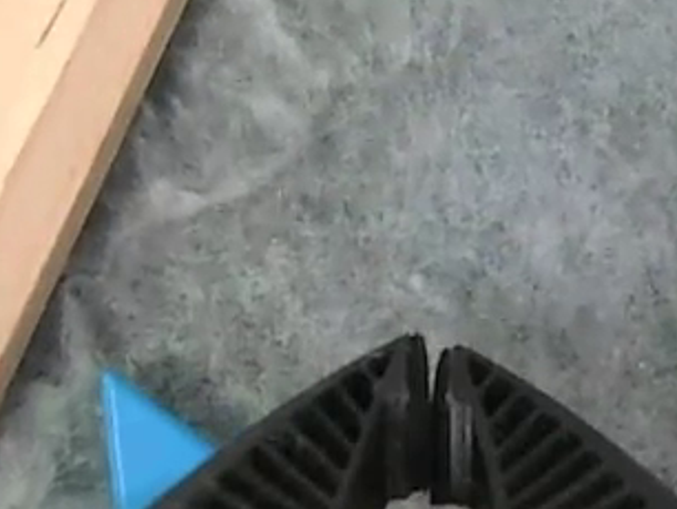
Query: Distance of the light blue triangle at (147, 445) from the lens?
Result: 14.5 centimeters.
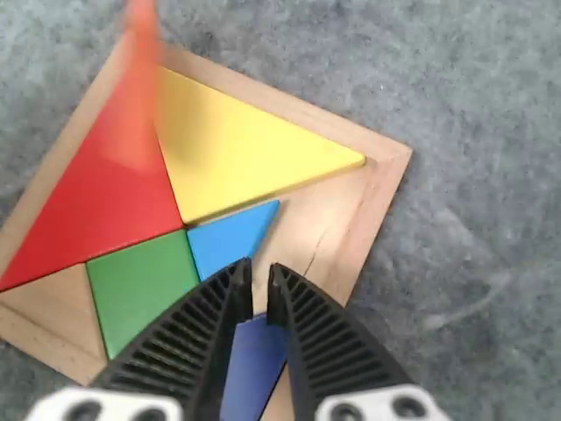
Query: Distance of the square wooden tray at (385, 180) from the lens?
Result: 14.7 centimeters.
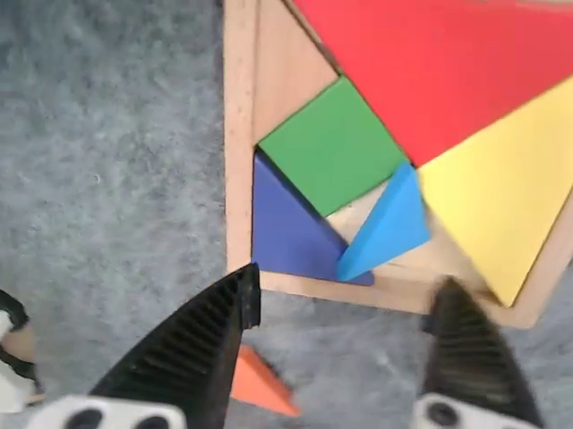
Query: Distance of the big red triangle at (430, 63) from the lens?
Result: 12.1 centimeters.
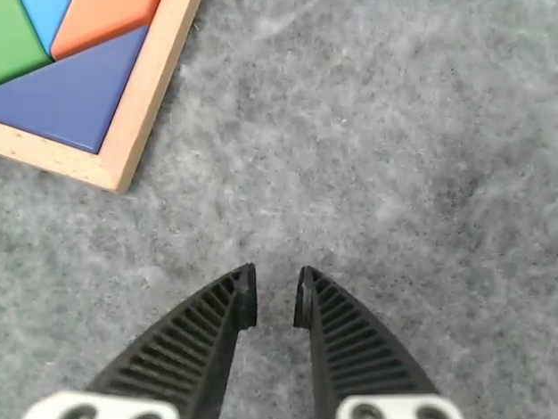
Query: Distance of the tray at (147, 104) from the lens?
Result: 13.5 centimeters.
